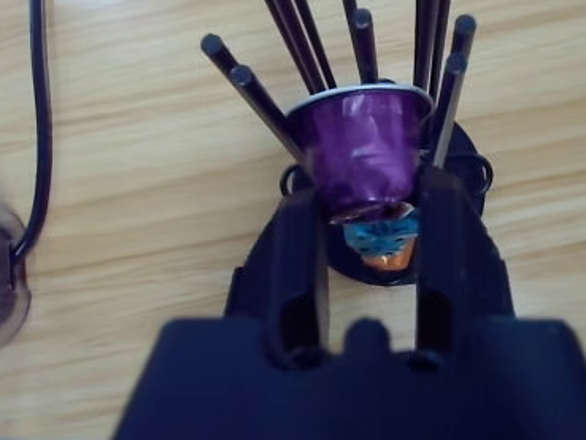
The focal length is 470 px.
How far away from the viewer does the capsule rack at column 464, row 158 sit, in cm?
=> 25.4 cm.
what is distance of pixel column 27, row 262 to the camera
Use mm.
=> 309 mm.
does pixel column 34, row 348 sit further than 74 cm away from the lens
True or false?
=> False.
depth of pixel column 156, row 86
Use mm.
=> 310 mm.
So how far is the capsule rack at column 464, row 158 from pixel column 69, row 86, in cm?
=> 25.0 cm.
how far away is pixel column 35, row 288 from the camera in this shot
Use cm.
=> 30.5 cm.
